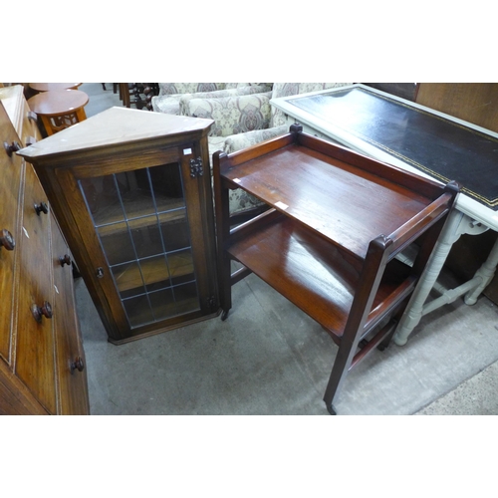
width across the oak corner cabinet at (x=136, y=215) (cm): 52.4
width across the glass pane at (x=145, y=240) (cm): 32.3
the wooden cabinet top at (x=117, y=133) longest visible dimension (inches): 24.1
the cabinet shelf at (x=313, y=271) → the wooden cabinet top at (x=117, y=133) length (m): 0.831
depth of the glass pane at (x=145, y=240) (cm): 171.8
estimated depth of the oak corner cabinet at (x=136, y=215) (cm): 163.7
